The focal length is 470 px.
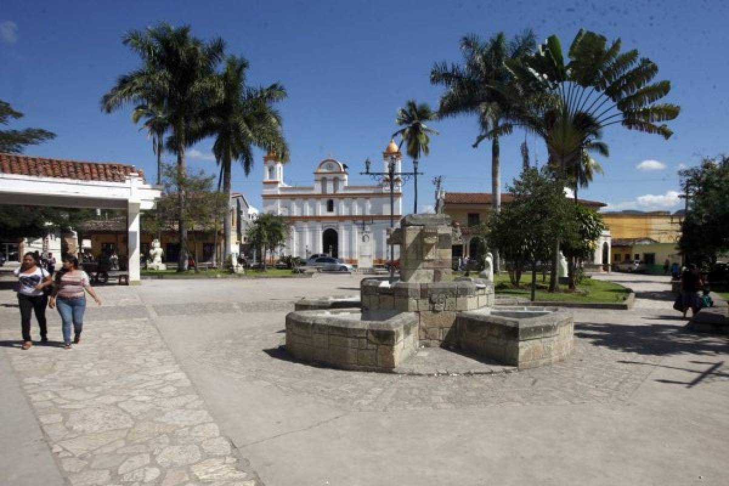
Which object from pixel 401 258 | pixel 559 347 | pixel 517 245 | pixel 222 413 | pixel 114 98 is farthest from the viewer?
pixel 114 98

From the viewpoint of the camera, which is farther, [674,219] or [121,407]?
[674,219]

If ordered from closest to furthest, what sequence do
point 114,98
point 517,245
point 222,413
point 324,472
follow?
point 324,472 → point 222,413 → point 517,245 → point 114,98

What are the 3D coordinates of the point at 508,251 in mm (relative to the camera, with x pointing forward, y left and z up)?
(16812, -5124, -292)

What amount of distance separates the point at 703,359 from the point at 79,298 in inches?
385

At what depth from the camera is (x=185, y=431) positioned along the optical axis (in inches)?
164

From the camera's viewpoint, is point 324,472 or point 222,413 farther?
point 222,413

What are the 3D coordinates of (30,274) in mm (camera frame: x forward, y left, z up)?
(7414, 5259, -502)

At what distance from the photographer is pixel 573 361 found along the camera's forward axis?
6.97 m

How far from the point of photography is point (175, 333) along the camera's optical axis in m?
9.14

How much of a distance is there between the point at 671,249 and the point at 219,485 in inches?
2045

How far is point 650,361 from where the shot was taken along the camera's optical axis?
23.2 ft

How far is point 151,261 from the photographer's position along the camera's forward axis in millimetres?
33375

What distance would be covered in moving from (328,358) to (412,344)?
129 centimetres

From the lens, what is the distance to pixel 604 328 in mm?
10312

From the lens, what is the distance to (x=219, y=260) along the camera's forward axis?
40750 millimetres

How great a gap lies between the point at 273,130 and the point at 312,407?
2611 cm

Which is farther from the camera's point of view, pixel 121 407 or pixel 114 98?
pixel 114 98

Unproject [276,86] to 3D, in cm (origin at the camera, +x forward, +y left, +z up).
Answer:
(2989, 560, 992)

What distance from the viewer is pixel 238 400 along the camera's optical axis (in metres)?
5.10

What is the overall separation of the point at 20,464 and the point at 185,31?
27.5 m

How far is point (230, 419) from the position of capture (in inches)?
178

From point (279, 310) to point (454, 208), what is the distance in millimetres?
37830
